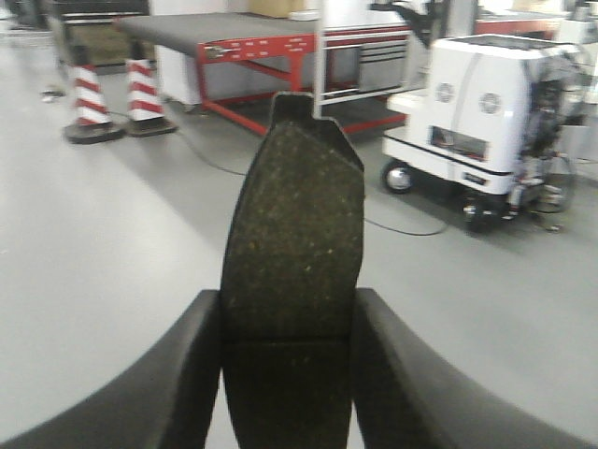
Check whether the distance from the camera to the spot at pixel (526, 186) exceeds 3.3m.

no

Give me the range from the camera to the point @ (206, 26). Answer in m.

2.65m

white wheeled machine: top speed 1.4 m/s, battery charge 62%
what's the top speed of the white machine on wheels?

1.4 m/s

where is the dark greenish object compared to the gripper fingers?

it's between the two gripper fingers.

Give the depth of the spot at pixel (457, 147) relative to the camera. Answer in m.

2.16m

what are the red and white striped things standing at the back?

they look like traffic cones.

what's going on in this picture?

a gripper with two dark fingers is holding up a long dark object in a big indoor space, with striped cones, a red-framed table and a white wheeled machine in the blurry background.

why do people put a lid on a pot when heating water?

it keeps the heat in so the water boils faster.

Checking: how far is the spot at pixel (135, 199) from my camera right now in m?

2.42m

